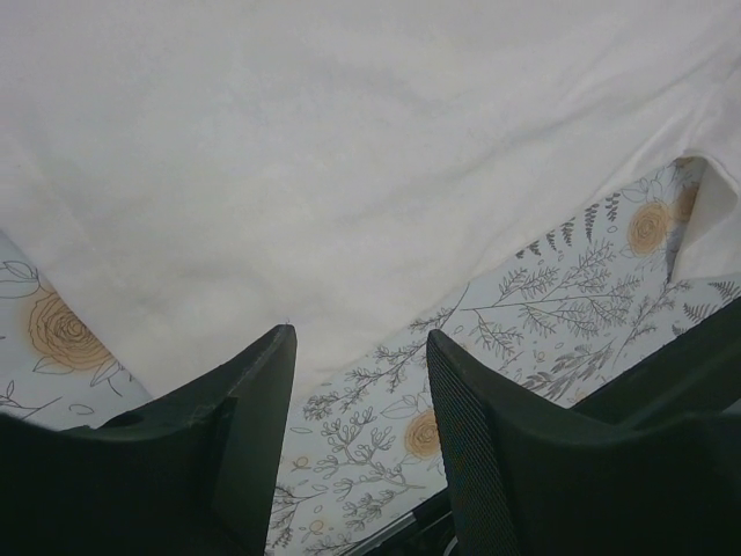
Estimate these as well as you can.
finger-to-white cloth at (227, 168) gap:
112 mm.
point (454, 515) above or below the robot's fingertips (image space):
Below.
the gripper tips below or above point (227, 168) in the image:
Below.
